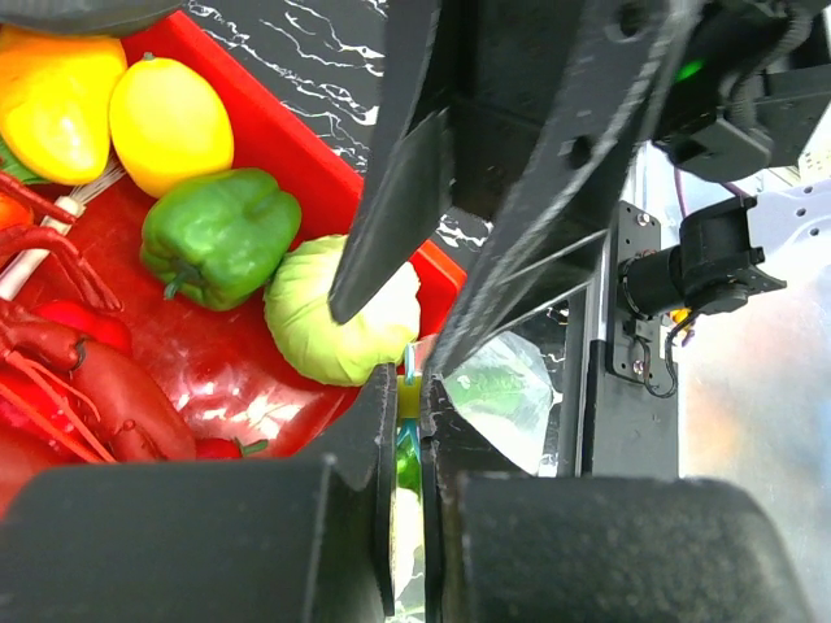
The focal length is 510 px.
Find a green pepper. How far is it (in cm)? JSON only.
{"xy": [217, 234], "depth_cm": 28.0}
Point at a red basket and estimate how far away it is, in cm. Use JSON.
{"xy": [217, 364], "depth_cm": 33.2}
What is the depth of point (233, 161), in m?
0.327
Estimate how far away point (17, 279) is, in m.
0.272
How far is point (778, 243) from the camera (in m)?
0.383
